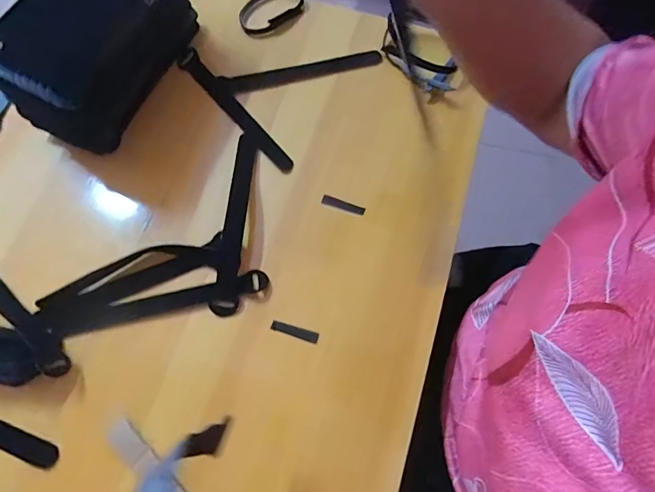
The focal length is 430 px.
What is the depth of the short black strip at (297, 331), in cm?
39.6
